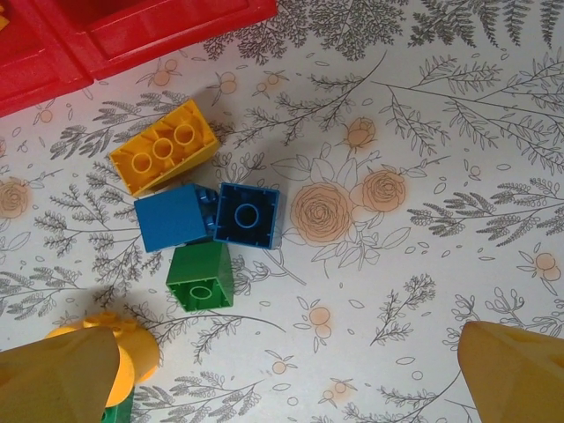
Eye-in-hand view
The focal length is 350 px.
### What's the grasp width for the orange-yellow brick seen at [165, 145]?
About 1.4 in, judging by the image.

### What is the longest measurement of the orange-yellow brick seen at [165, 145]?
I'd guess 2.5 in.

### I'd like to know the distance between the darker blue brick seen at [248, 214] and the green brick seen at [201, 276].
1.8 in or so.

